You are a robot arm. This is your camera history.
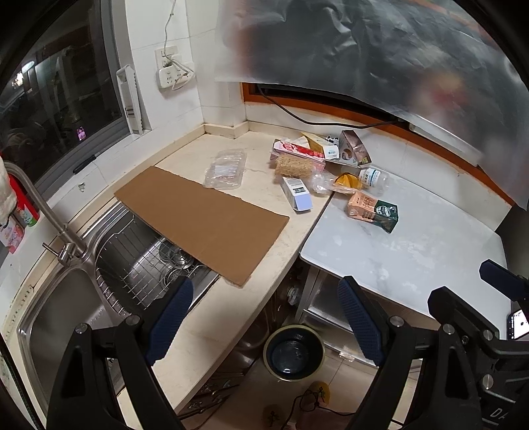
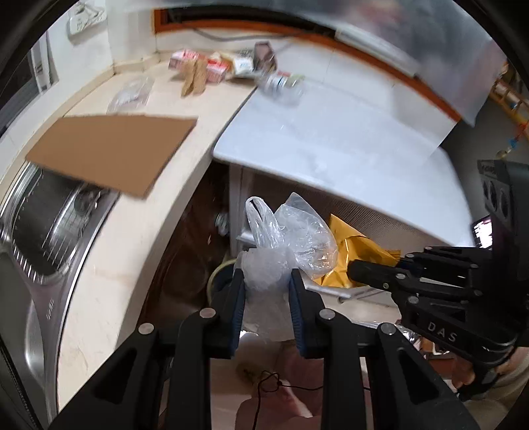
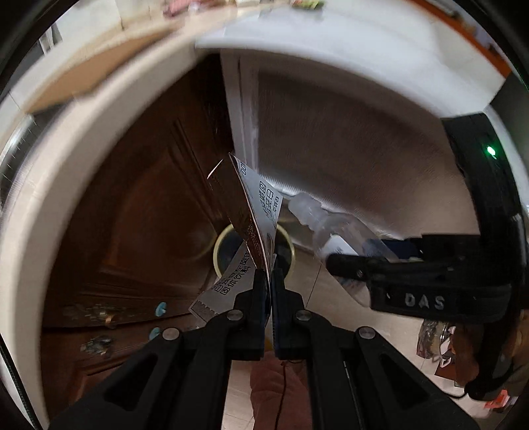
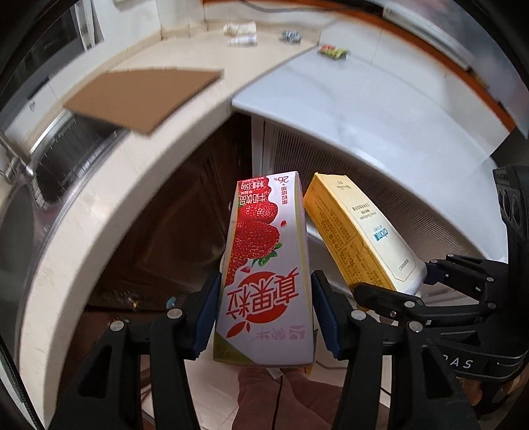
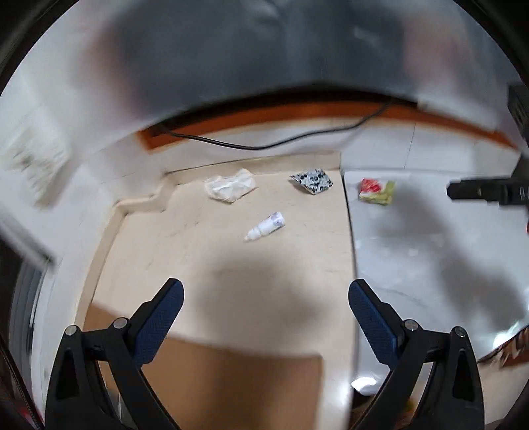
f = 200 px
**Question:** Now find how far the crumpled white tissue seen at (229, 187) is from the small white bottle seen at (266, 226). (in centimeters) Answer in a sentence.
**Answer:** Going straight from the small white bottle seen at (266, 226) to the crumpled white tissue seen at (229, 187) covers 11.1 cm.

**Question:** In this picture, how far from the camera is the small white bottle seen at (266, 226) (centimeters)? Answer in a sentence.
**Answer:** Looking through the camera, the small white bottle seen at (266, 226) is about 33.2 cm away.

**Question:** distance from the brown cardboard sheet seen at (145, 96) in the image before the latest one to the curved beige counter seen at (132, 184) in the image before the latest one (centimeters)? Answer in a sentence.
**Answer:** The distance of the brown cardboard sheet seen at (145, 96) in the image before the latest one from the curved beige counter seen at (132, 184) in the image before the latest one is about 17.8 cm.

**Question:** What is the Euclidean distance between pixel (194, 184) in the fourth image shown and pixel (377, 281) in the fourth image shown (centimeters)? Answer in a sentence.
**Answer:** The direct distance between pixel (194, 184) in the fourth image shown and pixel (377, 281) in the fourth image shown works out to 30.1 cm.

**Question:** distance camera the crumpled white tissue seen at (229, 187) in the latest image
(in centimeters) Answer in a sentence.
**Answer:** The camera is separated from the crumpled white tissue seen at (229, 187) in the latest image by 38.0 cm.

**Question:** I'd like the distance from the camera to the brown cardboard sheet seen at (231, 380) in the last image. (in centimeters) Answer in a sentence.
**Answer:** The brown cardboard sheet seen at (231, 380) in the last image has a depth from the camera of 21.1 cm.

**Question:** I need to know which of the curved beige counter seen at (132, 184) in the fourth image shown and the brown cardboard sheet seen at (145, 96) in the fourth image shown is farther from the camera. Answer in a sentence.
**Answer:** Out of the curved beige counter seen at (132, 184) in the fourth image shown and the brown cardboard sheet seen at (145, 96) in the fourth image shown, the one further from the camera is the brown cardboard sheet.

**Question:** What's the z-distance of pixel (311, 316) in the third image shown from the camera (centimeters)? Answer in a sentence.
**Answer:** The distance from the camera to pixel (311, 316) in the third image shown is 7.7 cm.

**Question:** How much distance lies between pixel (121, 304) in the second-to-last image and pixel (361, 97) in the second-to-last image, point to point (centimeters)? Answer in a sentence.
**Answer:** In the real scene, pixel (121, 304) in the second-to-last image and pixel (361, 97) in the second-to-last image are separated by 52.8 cm, point to point.

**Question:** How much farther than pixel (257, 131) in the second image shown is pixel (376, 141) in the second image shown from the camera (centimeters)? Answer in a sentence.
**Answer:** The offset in depth of pixel (376, 141) in the second image shown relative to pixel (257, 131) in the second image shown is 5.0 cm.

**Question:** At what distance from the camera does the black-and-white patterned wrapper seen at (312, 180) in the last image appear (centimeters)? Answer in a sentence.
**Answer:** Seen from the camera, the black-and-white patterned wrapper seen at (312, 180) in the last image lies at a depth of 35.0 cm.

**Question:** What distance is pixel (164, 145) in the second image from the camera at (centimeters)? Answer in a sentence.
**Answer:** The camera sees pixel (164, 145) in the second image at a depth of 25.4 cm.

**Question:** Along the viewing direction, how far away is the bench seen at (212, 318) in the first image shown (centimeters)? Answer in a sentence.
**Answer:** Relative to the camera, the bench seen at (212, 318) in the first image shown sits at a depth of 27.8 cm.

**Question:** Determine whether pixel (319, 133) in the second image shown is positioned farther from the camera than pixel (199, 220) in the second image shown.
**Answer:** No.

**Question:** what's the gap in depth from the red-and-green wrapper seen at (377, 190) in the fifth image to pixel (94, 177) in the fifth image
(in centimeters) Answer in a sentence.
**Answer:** The additional distance from the camera to pixel (94, 177) in the fifth image, beyond the red-and-green wrapper seen at (377, 190) in the fifth image, is 5.2 cm.

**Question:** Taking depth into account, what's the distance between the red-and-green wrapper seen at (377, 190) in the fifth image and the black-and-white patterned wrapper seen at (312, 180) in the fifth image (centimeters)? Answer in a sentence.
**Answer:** As the crow flies, the red-and-green wrapper seen at (377, 190) in the fifth image to the black-and-white patterned wrapper seen at (312, 180) in the fifth image is 11.8 cm.

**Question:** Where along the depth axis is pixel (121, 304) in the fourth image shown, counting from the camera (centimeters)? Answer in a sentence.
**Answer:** The distance between the lens and pixel (121, 304) in the fourth image shown is 26.0 cm.

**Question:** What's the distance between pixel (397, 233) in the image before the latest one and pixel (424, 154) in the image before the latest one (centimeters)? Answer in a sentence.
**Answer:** The actual distance between pixel (397, 233) in the image before the latest one and pixel (424, 154) in the image before the latest one is close to 19.2 cm.

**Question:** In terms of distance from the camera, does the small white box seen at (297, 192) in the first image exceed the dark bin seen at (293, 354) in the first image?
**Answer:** No.

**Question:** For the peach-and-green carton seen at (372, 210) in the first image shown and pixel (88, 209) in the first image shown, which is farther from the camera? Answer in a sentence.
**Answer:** When the peach-and-green carton seen at (372, 210) in the first image shown and pixel (88, 209) in the first image shown are compared by camera distance, the farther is pixel (88, 209) in the first image shown.

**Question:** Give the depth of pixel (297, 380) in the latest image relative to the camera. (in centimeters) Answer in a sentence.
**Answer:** Along the camera's viewing axis, pixel (297, 380) in the latest image is 19.6 cm out.

